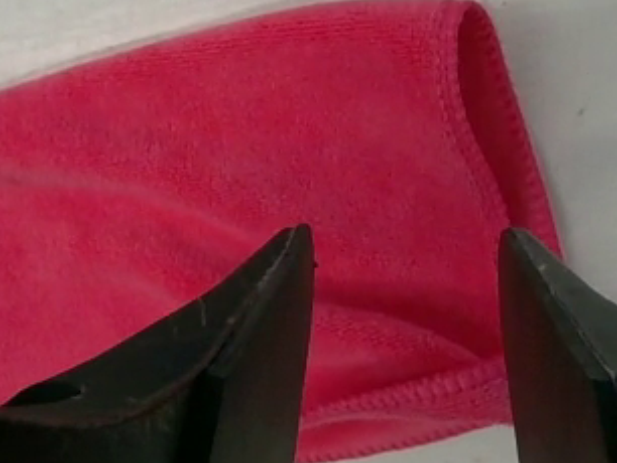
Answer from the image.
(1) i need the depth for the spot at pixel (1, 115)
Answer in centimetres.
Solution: 25.0
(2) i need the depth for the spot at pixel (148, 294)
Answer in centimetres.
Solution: 25.8
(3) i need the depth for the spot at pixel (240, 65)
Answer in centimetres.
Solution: 22.6
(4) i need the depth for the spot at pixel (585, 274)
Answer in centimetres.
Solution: 22.1
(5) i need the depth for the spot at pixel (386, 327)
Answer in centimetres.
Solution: 22.2
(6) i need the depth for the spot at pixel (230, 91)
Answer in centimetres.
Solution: 23.0
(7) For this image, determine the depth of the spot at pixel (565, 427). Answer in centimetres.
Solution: 8.5
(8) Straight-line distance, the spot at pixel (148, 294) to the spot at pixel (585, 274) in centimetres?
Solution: 13.4
